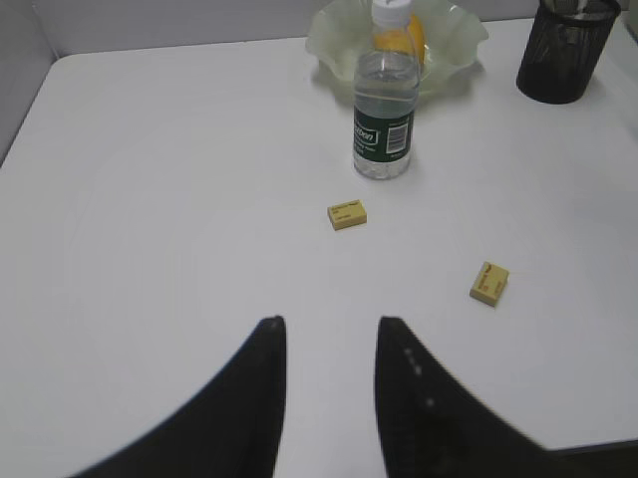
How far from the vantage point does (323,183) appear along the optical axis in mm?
503

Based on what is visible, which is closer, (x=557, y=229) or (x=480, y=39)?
(x=557, y=229)

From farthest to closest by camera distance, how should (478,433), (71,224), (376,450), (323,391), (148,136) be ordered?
(148,136) → (71,224) → (323,391) → (376,450) → (478,433)

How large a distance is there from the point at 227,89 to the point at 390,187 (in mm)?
266

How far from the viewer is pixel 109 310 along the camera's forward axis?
40.9cm

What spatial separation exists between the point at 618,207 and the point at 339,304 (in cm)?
28.4

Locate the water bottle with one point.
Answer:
(384, 119)

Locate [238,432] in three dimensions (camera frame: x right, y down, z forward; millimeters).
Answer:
(-12, 31, 71)

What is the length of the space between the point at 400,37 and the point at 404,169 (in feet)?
0.455

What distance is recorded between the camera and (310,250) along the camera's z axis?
0.445 meters

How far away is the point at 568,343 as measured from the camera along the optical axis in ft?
1.229

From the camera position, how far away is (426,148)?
0.533 meters

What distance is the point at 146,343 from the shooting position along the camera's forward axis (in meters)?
0.388

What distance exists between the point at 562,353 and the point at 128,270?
36.2 cm

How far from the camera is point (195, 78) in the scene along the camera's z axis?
2.116 ft

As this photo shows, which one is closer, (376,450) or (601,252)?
(376,450)

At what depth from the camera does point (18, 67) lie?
0.596 metres

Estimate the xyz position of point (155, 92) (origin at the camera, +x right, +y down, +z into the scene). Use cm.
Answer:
(-20.9, -16.3, 62.7)
